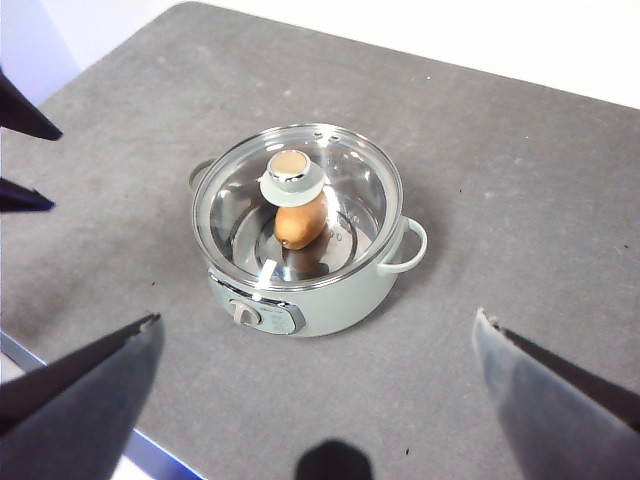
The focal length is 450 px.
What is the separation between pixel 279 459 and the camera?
0.484m

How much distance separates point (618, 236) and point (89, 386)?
2.215ft

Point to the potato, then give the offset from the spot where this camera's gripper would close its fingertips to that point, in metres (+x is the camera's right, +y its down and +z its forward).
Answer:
(300, 223), offset (-0.033, -0.044, 0.398)

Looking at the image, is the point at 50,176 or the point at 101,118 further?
the point at 101,118

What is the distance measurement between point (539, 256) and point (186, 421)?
0.484 m

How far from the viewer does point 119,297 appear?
2.009 feet

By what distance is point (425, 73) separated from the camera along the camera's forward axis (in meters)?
0.839

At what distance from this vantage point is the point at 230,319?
0.582 m

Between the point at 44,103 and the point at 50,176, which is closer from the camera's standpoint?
the point at 50,176

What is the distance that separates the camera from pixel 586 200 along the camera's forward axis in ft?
2.110

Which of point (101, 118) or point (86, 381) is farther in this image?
point (101, 118)

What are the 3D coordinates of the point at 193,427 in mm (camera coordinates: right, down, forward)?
(-151, 213, 509)

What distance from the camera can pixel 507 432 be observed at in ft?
0.379

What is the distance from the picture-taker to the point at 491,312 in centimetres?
56.1

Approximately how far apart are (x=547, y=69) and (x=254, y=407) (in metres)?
0.714

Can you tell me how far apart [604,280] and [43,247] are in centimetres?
77.7

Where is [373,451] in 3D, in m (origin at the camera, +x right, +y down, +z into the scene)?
(0.048, 0.227, 0.482)

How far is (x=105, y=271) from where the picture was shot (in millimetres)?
638
